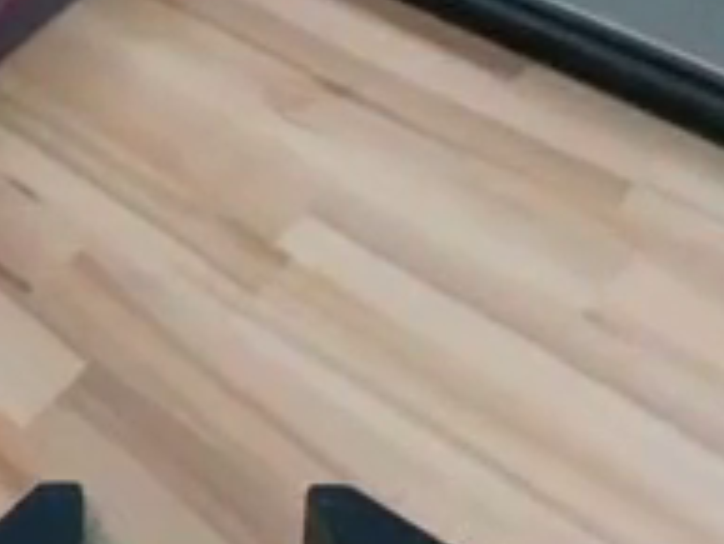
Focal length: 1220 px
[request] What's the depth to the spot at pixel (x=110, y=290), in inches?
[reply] Approximately 21.2 inches
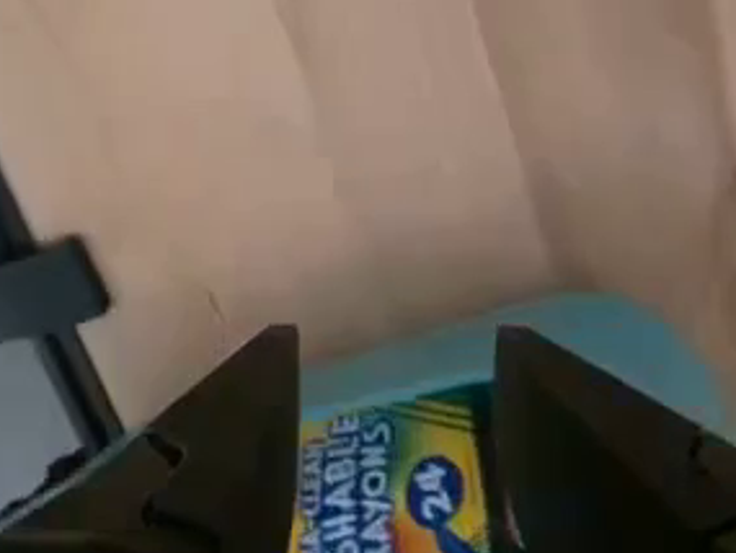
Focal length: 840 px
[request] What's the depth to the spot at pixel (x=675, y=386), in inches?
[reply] Approximately 7.1 inches
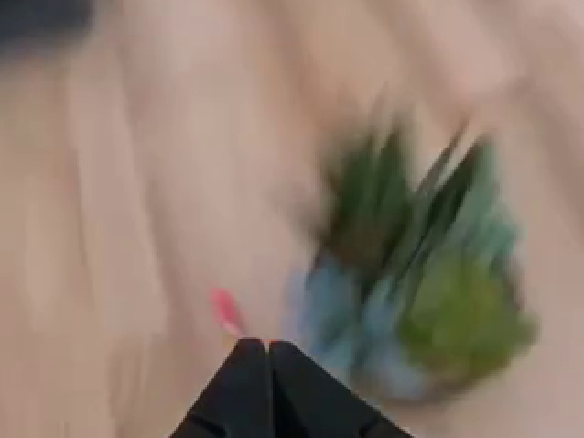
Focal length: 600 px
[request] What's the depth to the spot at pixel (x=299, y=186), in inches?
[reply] Approximately 16.0 inches
